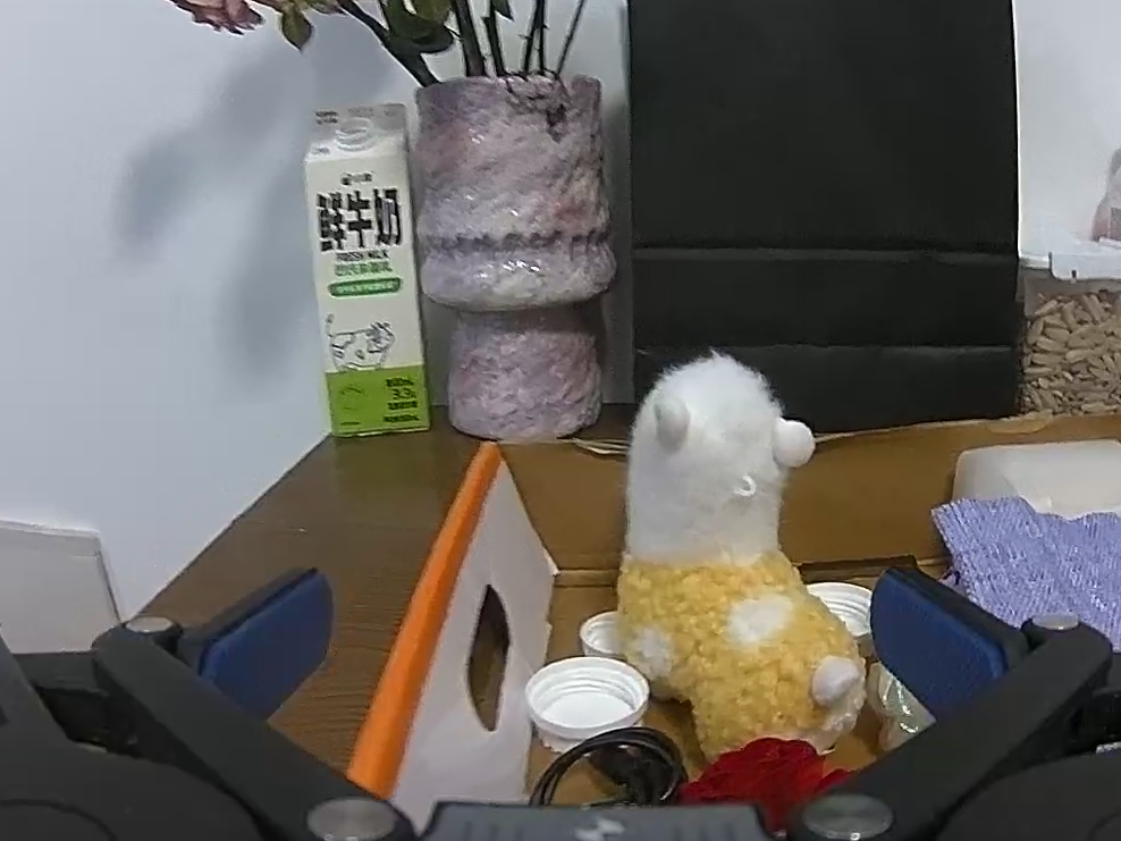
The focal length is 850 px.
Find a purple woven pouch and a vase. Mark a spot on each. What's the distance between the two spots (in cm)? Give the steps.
Purple woven pouch: pixel (1021, 564), depth ≈ 24.1 cm
Vase: pixel (511, 220), depth ≈ 52.3 cm
Offset across the image ≈ 24.4 cm
Depth offset = 52.3 − 24.1 = 28.2 cm
Straight-line distance = √(offset across the image² + depth offset²) = √(24.4² + 28.2²) = 37.3 cm
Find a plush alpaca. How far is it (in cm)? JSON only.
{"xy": [725, 631], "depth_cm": 24.8}
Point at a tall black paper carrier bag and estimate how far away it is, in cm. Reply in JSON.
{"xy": [820, 103], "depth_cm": 50.6}
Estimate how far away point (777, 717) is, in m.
0.225
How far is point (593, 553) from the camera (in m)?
0.375
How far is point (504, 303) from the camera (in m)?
0.536
